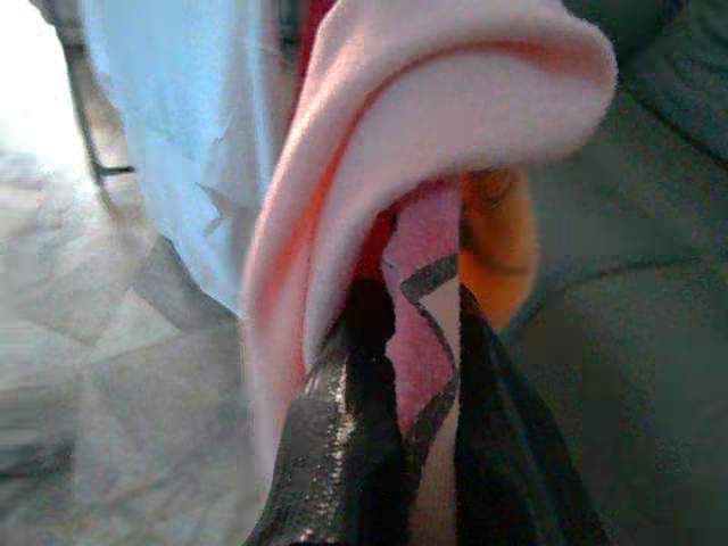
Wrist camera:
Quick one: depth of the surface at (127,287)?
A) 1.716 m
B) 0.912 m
B
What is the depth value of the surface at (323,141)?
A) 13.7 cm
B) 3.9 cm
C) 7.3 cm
C
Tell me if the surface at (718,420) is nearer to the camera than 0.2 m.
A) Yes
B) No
B
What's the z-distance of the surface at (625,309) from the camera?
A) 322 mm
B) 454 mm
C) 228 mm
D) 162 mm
B
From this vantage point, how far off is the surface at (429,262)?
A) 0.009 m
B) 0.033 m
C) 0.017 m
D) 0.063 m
D
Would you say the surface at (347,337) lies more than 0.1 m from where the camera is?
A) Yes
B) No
B
